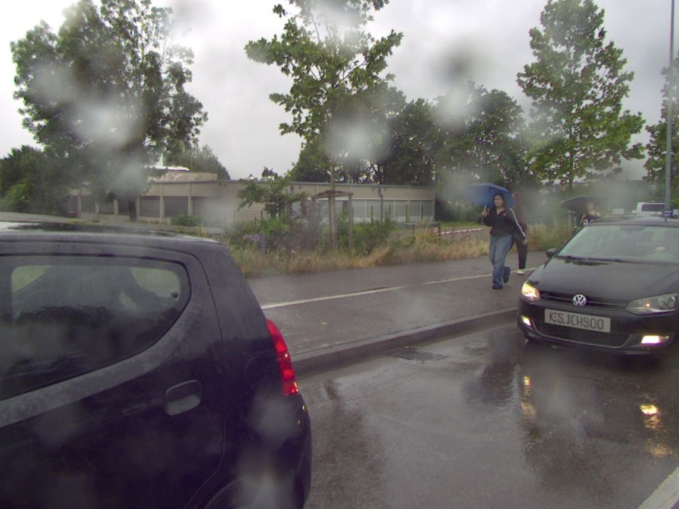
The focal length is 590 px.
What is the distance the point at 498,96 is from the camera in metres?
66.5

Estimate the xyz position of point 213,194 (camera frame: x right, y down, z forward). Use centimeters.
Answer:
(-1053, -479, 4793)

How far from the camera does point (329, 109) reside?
41.4 ft

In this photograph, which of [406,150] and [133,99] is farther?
[406,150]

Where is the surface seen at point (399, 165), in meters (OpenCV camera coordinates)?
(7.11, -10.46, 72.78)

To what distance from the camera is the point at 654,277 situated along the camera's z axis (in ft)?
20.2

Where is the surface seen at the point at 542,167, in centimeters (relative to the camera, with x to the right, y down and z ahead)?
(742, -313, 2287)

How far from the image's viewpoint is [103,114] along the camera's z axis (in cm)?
3249

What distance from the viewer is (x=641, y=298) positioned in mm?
6050

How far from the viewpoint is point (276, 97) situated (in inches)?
553

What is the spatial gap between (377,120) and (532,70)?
172 ft

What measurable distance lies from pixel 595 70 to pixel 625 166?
3627 mm

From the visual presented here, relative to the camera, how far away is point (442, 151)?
65.4m

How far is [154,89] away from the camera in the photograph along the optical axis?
3836 centimetres

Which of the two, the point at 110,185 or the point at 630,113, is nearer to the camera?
the point at 630,113

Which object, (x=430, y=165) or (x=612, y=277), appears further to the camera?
(x=430, y=165)

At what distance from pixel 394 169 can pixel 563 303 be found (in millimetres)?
69009

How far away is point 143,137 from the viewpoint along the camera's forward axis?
1375 inches

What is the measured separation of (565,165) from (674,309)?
17.0m

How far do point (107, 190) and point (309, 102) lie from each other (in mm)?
28724

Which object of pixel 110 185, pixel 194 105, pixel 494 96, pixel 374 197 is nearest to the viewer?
pixel 110 185

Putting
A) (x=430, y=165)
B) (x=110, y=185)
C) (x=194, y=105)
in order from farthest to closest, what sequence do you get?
(x=430, y=165), (x=194, y=105), (x=110, y=185)

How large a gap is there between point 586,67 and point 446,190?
42.5 m
